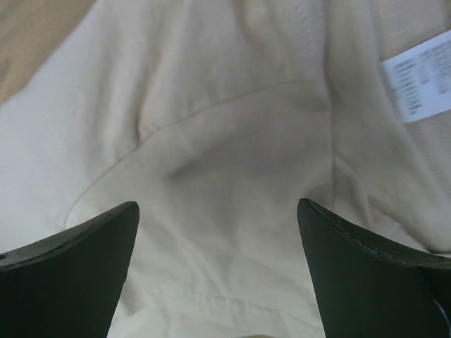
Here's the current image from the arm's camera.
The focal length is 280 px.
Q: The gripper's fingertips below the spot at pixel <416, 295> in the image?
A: no
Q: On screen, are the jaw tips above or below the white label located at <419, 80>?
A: below
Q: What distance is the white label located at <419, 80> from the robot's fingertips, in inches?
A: 4.4in
